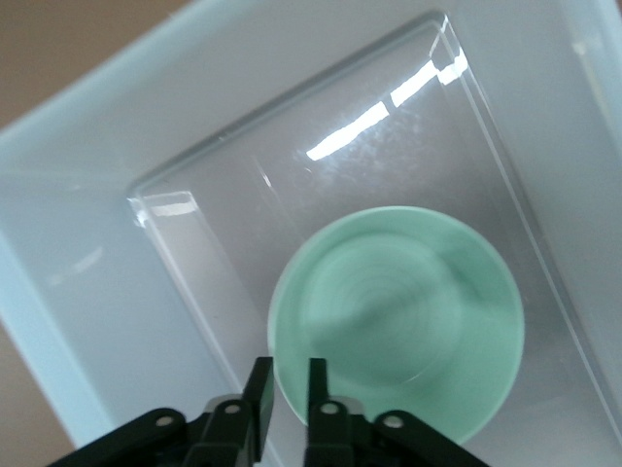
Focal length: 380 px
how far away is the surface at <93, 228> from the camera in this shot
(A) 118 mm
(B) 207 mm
B
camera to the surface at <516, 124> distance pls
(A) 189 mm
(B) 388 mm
A
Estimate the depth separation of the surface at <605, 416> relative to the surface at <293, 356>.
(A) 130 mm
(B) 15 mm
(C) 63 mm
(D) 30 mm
D
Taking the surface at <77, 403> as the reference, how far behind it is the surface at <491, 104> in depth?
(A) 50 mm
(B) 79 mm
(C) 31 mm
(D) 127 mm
C
